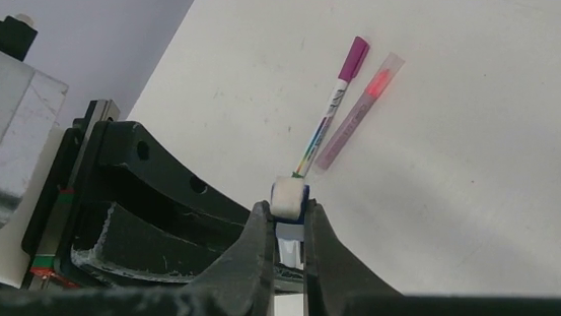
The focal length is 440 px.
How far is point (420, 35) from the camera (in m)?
0.36
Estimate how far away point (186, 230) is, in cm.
18.8
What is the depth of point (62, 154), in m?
0.16
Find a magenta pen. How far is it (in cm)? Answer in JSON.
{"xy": [392, 64], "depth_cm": 36.2}
